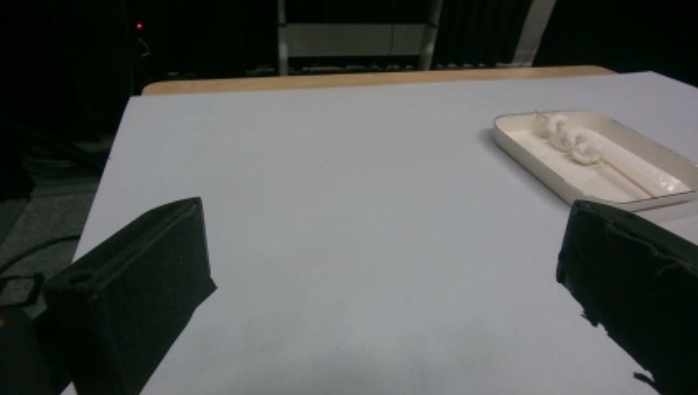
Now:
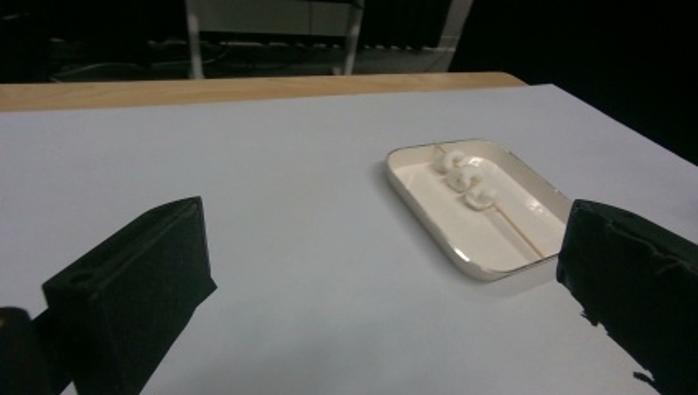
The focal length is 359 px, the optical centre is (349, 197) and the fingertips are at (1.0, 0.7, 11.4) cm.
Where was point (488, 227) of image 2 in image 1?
[598, 178]
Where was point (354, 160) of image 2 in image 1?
[461, 129]
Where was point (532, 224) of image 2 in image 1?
[643, 174]
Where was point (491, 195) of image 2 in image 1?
[598, 148]
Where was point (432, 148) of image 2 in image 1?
[534, 116]
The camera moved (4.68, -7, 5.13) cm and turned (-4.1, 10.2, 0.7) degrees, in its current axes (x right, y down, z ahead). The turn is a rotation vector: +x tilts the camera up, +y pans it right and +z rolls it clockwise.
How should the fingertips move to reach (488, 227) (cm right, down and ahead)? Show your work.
Same point in image 1: (598, 178)
Lens distortion: small
Corrected for the turn = (598, 178) rotated by (4.1, -10.2, -0.7) degrees = (514, 153)
Shift in y = 153 - 227 = -74 px
Pixels from centre = 153 - 197 = -44 px
Depth = (focal length * move down - pixels from centre * move ahead) / shift = (359 * (-7) - (-44) * 5.13) / (-74) = (-2513 - (-225.72)) / (-74) = -2287.28 / (-74) = 30.9 cm
Right of the camera = (x - centre x) * depth / focal length = (488 - 349) * 30.9 / 359 = 12.0 cm
Down from the camera = (y - centre y) * depth / focal length = (227 - 197) * 30.9 / 359 = 2.6 cm
Offset = (right, down, depth) - fingertips = (12.0, 2.6, 30.9) - (1.0, 0.7, 11.4) = (11.0, 1.9, 19.5) cm
Is that point where the fingertips would close? no
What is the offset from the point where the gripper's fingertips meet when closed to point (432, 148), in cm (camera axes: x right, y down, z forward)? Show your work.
Same point in image 1: (534, 116)
Lens distortion: small
Corrected for the turn = (534, 116) rotated by (4.1, -10.2, -0.7) degrees = (461, 93)
Shift in y = 93 - 148 = -55 px
Pixels from centre = 93 - 197 = -104 px
Depth = (focal length * move down - pixels from centre * move ahead) / shift = (359 * (-7) - (-104) * 5.13) / (-55) = (-2513 - (-533.52)) / (-55) = -1979.48 / (-55) = 36.0 cm
Right of the camera = (x - centre x) * depth / focal length = (432 - 349) * 36.0 / 359 = 8.3 cm
Down from the camera = (y - centre y) * depth / focal length = (148 - 197) * 36.0 / 359 = -4.9 cm
Offset = (right, down, depth) - fingertips = (8.3, -4.9, 36.0) - (1.0, 0.7, 11.4) = (7.3, -5.6, 24.6) cm
Is that point where the fingertips would close? no
